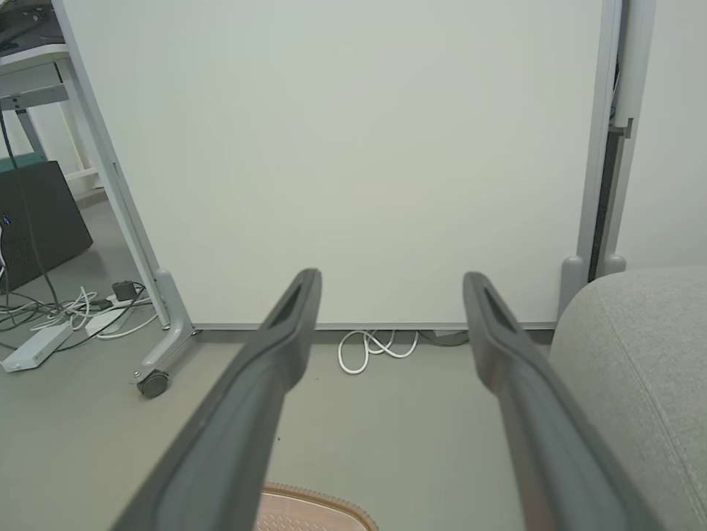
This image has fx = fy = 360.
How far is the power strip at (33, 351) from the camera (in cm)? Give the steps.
True span ≈ 21.9 cm
Edge pixels: (9, 372), (70, 321)
Span in pixels = sqrt((70 - 9)^2 + (372 - 321)^2) = 80 px
Distance = focal length * true span / span in pixels = 360 * 21.9 / 80 = 98.5 cm
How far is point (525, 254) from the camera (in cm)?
74.5
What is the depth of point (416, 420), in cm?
70.9
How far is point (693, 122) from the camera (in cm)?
59.1
